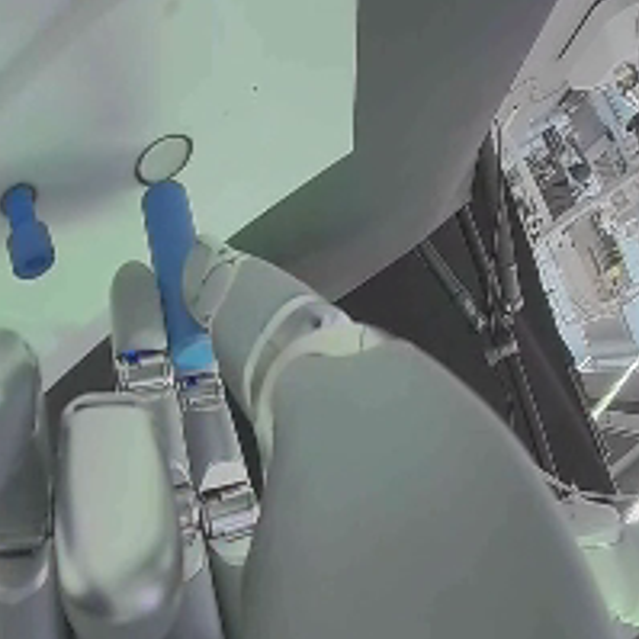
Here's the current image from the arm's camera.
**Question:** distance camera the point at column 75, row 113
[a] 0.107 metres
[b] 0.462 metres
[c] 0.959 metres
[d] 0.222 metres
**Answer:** [a]

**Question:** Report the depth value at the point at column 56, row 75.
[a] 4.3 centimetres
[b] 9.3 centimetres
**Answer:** [b]

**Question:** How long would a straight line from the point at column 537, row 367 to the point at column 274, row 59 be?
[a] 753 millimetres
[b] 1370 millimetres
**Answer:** [b]

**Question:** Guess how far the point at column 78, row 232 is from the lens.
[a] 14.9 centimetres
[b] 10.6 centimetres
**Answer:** [a]

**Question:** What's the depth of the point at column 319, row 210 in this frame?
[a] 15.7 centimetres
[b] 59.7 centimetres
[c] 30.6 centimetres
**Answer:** [c]

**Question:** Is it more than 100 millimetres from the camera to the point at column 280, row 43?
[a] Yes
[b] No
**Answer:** [a]

